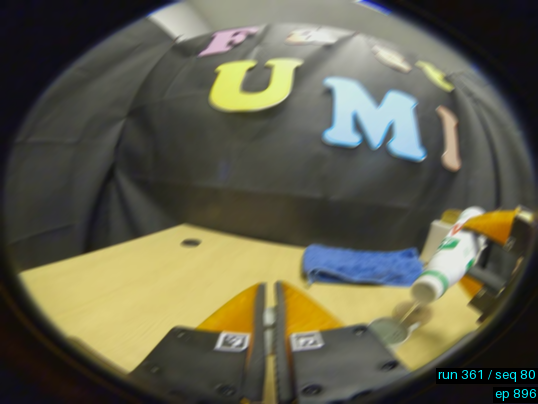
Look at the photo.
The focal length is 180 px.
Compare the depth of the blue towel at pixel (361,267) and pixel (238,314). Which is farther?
the blue towel at pixel (361,267)
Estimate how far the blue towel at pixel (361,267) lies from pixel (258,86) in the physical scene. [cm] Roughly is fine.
79 cm
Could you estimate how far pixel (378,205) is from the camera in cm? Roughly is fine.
55 cm
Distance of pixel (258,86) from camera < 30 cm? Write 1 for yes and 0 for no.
0
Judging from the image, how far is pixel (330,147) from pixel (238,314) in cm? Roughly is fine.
61 cm
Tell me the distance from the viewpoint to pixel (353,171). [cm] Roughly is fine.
56 cm
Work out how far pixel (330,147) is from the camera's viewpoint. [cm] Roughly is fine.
58 cm
